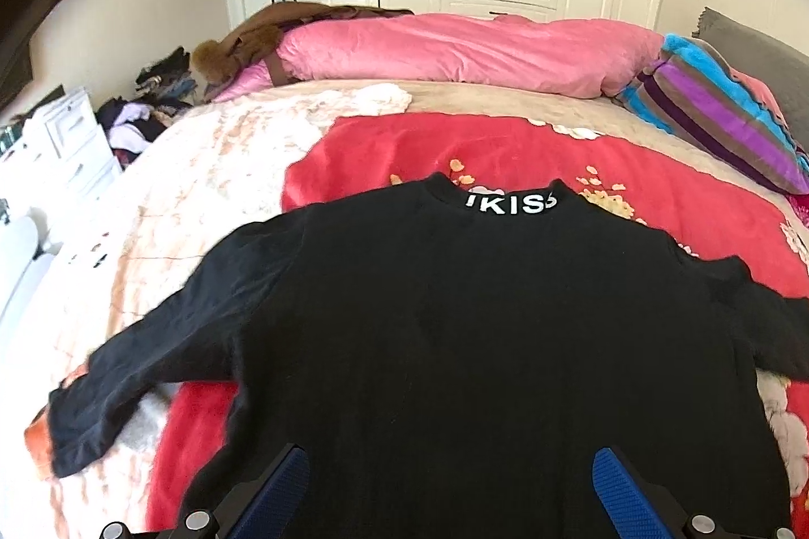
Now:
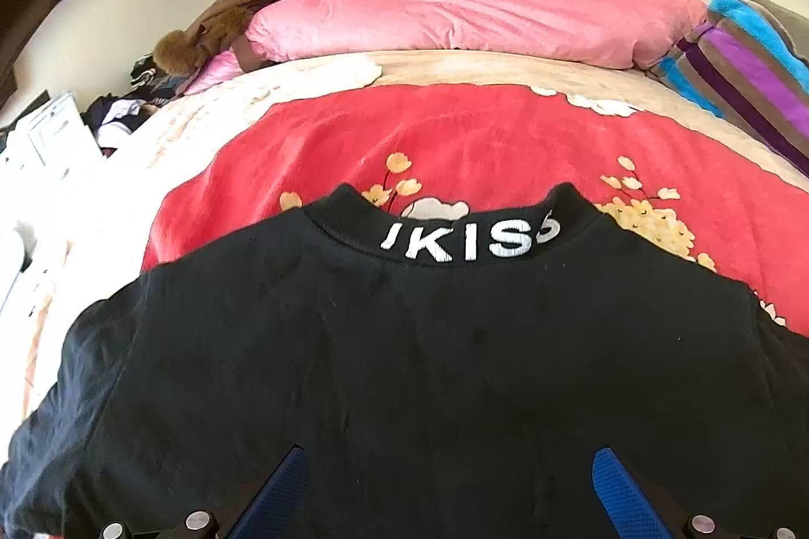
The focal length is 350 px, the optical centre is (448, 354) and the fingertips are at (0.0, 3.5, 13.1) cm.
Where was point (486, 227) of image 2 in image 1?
[521, 198]
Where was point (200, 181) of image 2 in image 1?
[318, 160]
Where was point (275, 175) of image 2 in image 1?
[379, 163]
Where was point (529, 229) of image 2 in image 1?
[542, 199]
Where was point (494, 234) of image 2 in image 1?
[525, 201]
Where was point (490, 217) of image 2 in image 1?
[522, 193]
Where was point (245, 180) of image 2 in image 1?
[355, 164]
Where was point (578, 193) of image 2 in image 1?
[564, 184]
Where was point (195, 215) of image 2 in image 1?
[325, 180]
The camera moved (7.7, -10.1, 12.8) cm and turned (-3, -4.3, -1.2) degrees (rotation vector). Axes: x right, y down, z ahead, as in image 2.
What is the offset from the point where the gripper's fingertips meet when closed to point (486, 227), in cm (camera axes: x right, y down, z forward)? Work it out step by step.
Match in image 1: (521, 198)
Lens distortion: too large to triangulate
Depth by eye ≈ 16.2 cm
Right of the camera ≈ 1.8 cm
Down from the camera ≈ -6.2 cm
From the fingertips = (right, down, depth) − fingertips = (1.8, -6.2, 16.2) − (0.0, 3.5, 13.1) = (1.8, -9.7, 3.1) cm
Between the fingers? no
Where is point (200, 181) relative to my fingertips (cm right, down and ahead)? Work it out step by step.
Match in image 1: (318, 160)
Lens distortion: too large to triangulate
Depth by eye ≈ 19.4 cm
Right of the camera ≈ -19.1 cm
Down from the camera ≈ -13.3 cm
From the fingertips = (right, down, depth) − fingertips = (-19.1, -13.3, 19.4) − (0.0, 3.5, 13.1) = (-19.1, -16.8, 6.3) cm
Between the fingers? no
